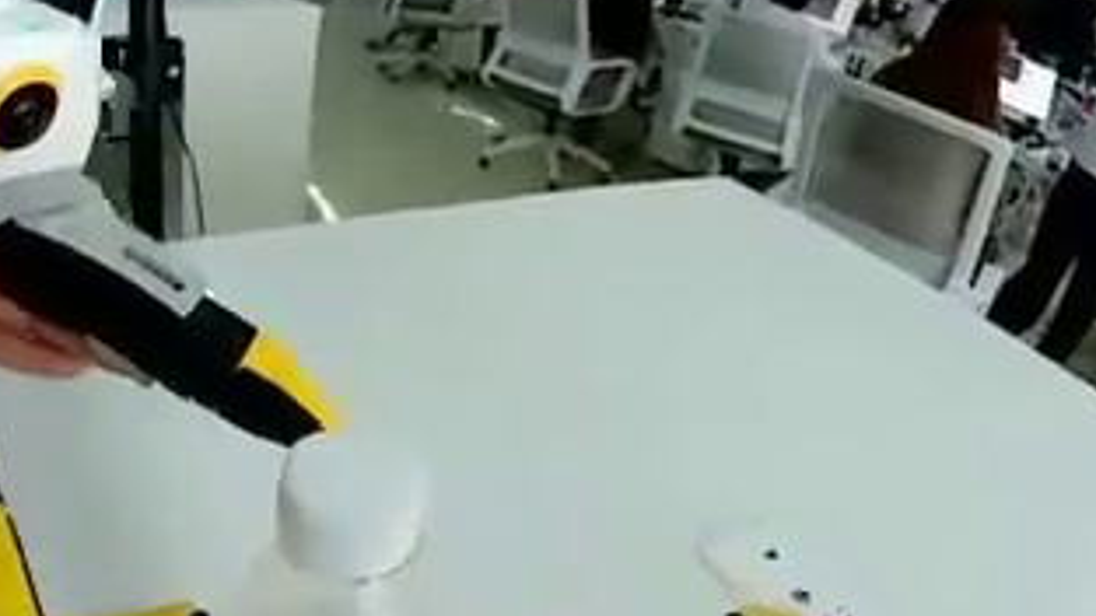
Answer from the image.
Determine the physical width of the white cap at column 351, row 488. Maybe 3.1cm.
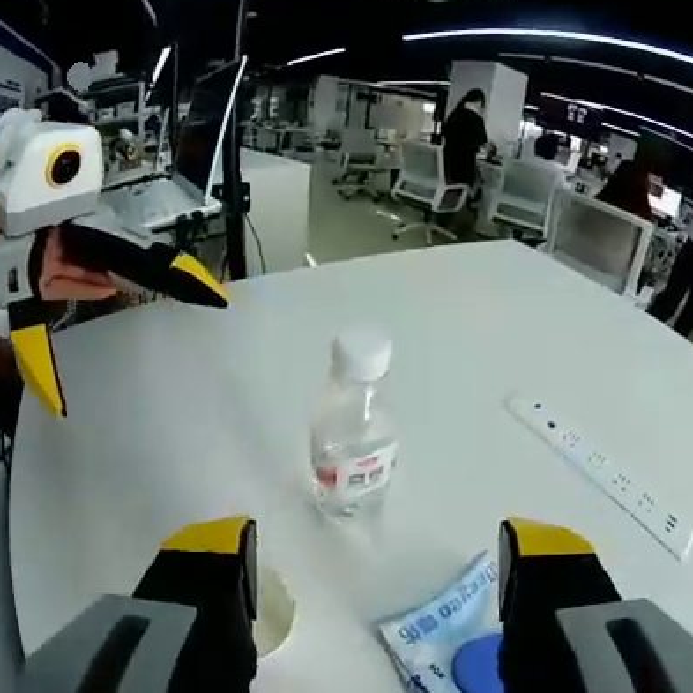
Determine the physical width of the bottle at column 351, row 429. Maybe 5.0cm.
